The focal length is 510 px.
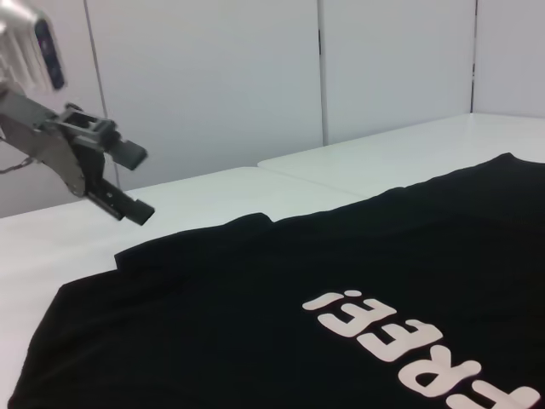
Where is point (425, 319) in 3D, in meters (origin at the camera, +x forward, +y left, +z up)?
(0.372, -0.106, -0.082)

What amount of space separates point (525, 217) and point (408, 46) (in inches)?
24.67

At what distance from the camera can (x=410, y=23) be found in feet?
3.495

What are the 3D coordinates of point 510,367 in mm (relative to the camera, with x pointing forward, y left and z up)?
(312, -139, -97)

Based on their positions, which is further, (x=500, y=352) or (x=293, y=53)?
(x=293, y=53)

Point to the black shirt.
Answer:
(255, 315)

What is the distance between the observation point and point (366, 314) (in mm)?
385

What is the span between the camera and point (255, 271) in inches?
18.61

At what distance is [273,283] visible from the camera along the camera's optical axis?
448 millimetres

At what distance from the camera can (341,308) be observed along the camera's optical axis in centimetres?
39.9

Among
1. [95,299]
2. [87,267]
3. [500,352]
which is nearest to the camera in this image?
[500,352]

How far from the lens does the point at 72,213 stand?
0.713 metres

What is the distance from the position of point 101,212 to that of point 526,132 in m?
0.768

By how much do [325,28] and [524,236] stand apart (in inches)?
23.97

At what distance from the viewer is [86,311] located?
0.421 m

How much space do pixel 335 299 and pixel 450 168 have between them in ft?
1.469

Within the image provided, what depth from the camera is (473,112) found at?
4.001ft

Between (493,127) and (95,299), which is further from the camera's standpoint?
(493,127)

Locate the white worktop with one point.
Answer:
(212, 192)
